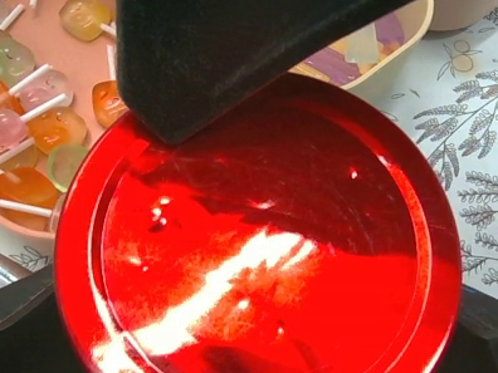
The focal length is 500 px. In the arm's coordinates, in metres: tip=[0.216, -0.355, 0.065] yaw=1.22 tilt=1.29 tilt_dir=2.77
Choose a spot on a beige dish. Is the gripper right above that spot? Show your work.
Beige dish: at (464, 0)
Where the gripper would land: (244, 250)
Error right in the image ≈ 0.104 m
Error up in the image ≈ 0.132 m
Image right, in the arm's axes = (cos(yaw), sin(yaw)) = (cos(1.22), sin(1.22)) = (0.344, 0.939)
Image up, in the arm's axes = (-sin(yaw), cos(yaw)) = (-0.939, 0.344)
Move = error right · image right + error up · image up = 0.104 · (0.344, 0.939) + 0.132 · (-0.939, 0.344) = (-0.088, 0.143) m
New position = tip + move = (0.216, -0.355) + (-0.088, 0.143) = (0.128, -0.212) m
Length of the move = √((-0.088)² + 0.143²) = 0.168 m
Lined up (within 0.02 m)? 0.168 ≥ 0.02, so no
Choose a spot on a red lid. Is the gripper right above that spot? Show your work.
Red lid: at (257, 273)
Where the gripper would land: (244, 250)
Error right in the image ≈ -0.004 m
Error up in the image ≈ -0.025 m
Image right, in the arm's axes = (cos(yaw), sin(yaw)) = (cos(1.22), sin(1.22)) = (0.344, 0.939)
Image up, in the arm's axes = (-sin(yaw), cos(yaw)) = (-0.939, 0.344)
Move = error right · image right + error up · image up = -0.004 · (0.344, 0.939) + (-0.025) · (-0.939, 0.344) = (0.022, -0.012) m
New position = tip + move = (0.216, -0.355) + (0.022, -0.012) = (0.238, -0.367) m
Length of the move = √(0.022² + (-0.012)²) = 0.025 m
Lined up (within 0.02 m)? 0.025 ≥ 0.02, so no
